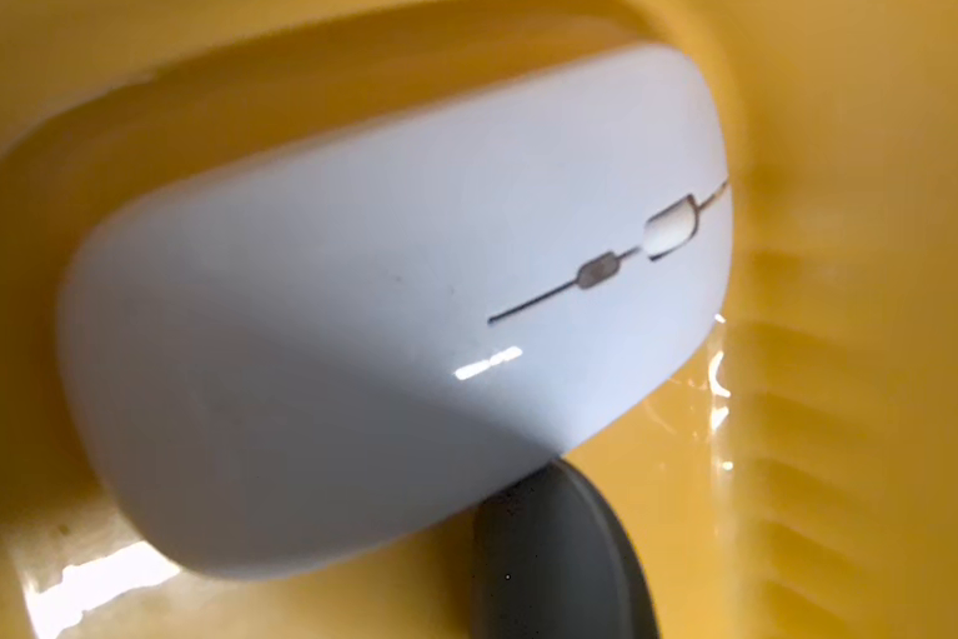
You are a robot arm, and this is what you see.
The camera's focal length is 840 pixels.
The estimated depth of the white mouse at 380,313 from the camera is 4.1in.
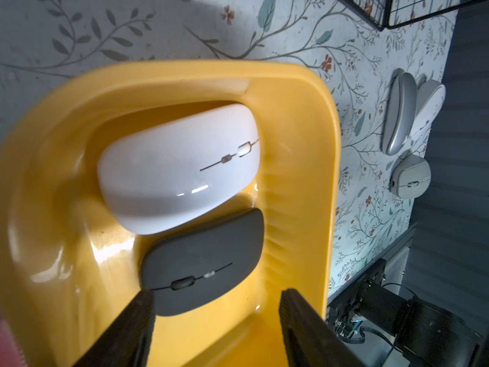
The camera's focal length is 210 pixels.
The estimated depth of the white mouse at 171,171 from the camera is 4.4in.
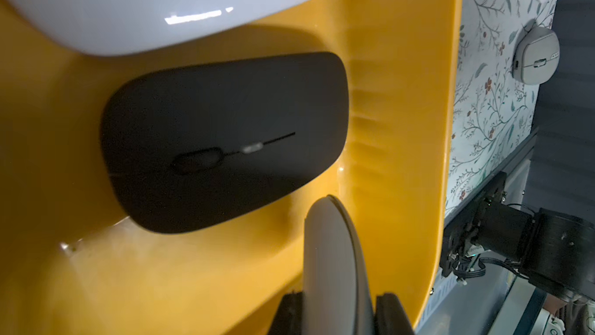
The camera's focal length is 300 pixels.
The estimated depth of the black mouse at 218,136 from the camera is 3.9in.
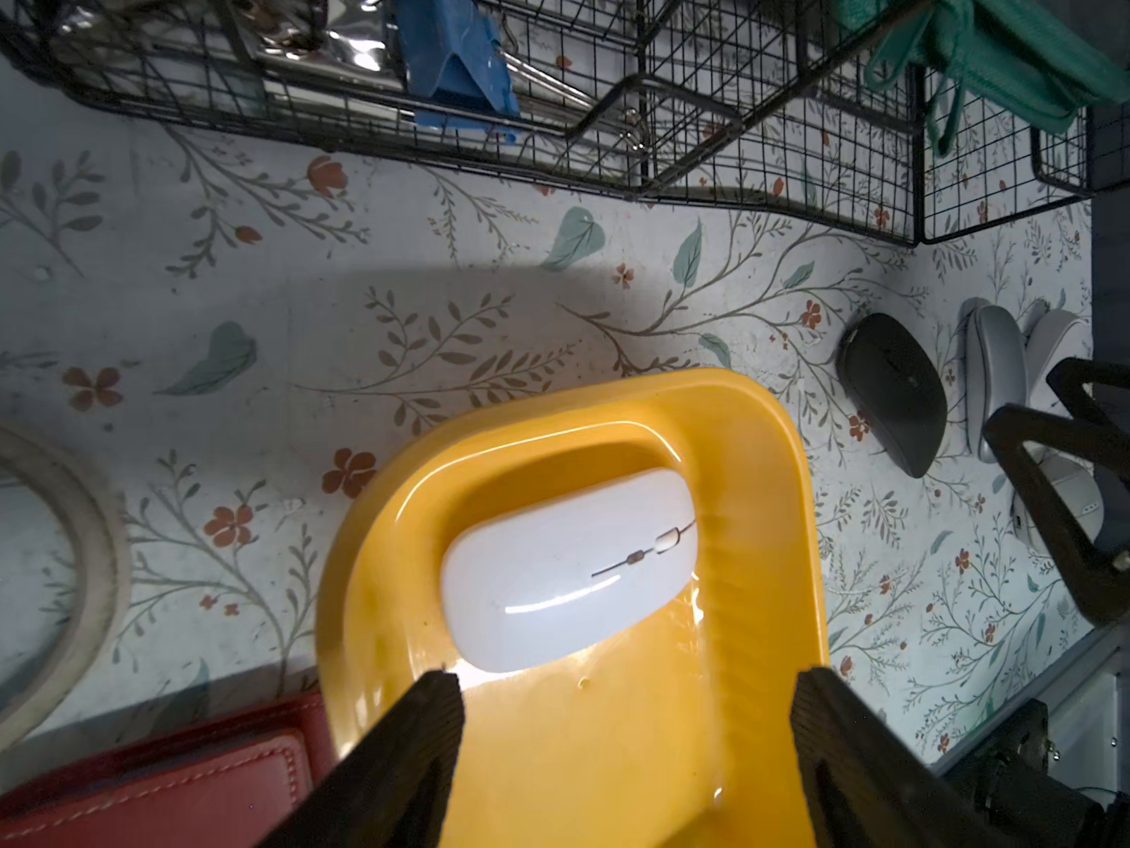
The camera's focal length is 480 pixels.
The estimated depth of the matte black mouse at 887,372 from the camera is 11.0in.
